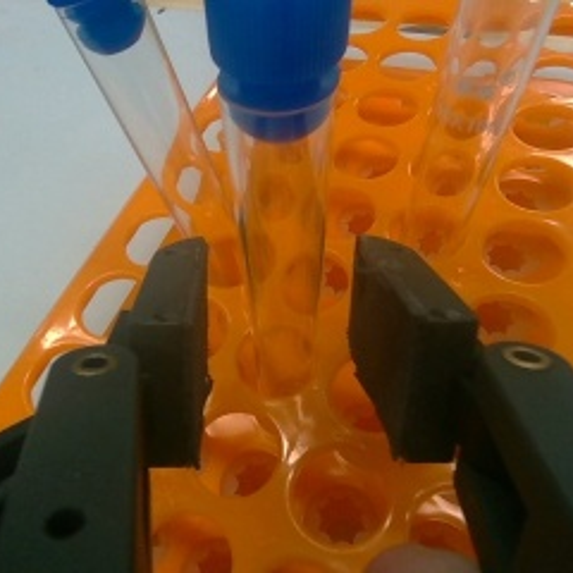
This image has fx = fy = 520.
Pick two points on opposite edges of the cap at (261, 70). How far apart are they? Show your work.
Actual size ~ 1.2 cm
Edge pixels: (220, 70), (337, 70)
Size in the image = 337 - 220 = 117 px
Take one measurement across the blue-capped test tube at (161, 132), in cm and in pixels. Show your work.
Actual size ~ 1.3 cm
Edge pixels: (135, 147), (191, 116)
Size in the image = sqrt((191 - 135)**2 + (147 - 116)**2) = 64 px
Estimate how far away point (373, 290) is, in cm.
8.5
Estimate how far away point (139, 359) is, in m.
0.072
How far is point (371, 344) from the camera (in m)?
0.087
